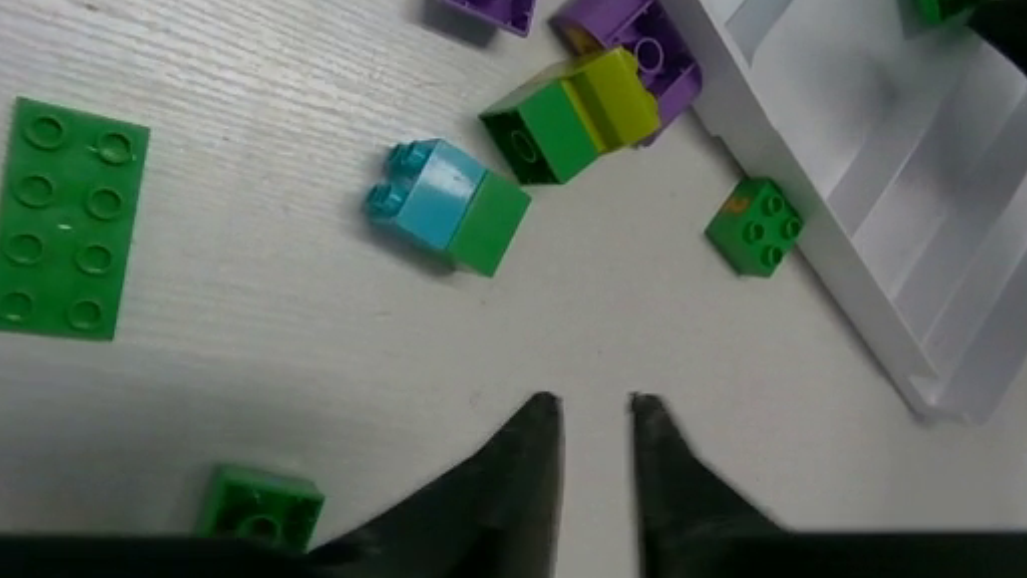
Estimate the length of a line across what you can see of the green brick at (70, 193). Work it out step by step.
True size: about 6.3 cm
Endpoints: (48, 334), (83, 112)
Apparent size = sqrt((83 - 48)^2 + (334 - 112)^2) = 225 px
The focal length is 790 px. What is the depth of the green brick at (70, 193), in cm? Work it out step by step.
Distance = focal length * true size / apparent size = 790 * 6.3 / 225 = 22.1 cm
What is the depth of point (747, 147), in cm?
34.1
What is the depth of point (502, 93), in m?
0.294
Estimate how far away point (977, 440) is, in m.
0.502
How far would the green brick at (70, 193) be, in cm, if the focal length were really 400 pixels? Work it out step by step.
Distance = focal length * true size / apparent size = 400 * 6.3 / 225 = 11.2 cm
